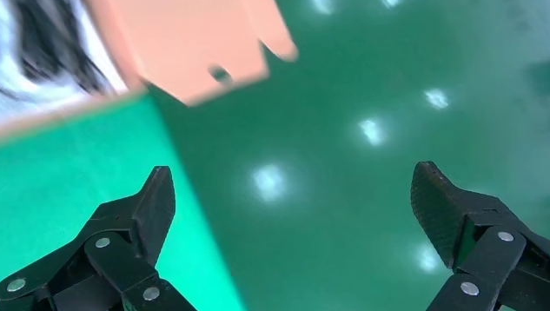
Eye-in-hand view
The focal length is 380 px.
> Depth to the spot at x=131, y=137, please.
About 46.2 cm
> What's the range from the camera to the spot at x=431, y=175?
About 13.6 cm
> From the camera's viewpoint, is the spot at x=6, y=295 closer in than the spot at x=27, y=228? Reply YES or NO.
YES
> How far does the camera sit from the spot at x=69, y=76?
About 43.2 cm
